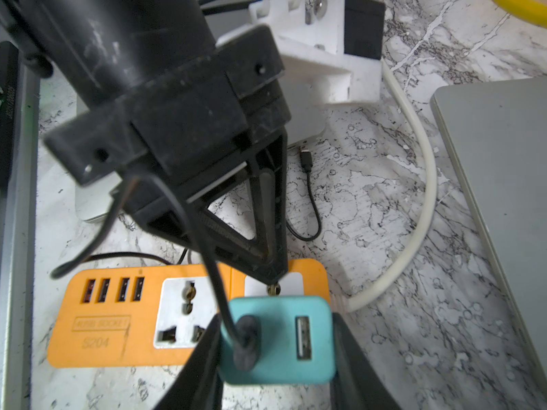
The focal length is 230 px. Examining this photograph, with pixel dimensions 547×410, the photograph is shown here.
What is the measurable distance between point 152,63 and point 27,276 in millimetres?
213

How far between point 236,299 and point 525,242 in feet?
0.636

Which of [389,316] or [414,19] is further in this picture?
[414,19]

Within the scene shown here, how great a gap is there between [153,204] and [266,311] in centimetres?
5.3

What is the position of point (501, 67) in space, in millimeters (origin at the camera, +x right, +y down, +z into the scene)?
(220, -124, 213)

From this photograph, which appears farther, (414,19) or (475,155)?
(414,19)

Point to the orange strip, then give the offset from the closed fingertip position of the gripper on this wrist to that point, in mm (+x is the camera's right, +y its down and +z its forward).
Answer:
(106, 337), offset (-97, 21, 37)

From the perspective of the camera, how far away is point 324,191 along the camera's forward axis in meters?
0.188

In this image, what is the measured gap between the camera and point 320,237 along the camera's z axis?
176 millimetres

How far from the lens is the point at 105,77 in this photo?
0.071 metres

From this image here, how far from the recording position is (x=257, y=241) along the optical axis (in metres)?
0.127

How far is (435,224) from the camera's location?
0.555ft

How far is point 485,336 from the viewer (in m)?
0.144

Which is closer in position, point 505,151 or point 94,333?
point 94,333

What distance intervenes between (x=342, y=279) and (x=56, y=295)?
0.212 m

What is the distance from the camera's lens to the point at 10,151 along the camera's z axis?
0.228 metres

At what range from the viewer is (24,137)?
0.234 metres

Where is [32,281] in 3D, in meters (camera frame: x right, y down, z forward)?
(-0.187, 0.055, 0.184)
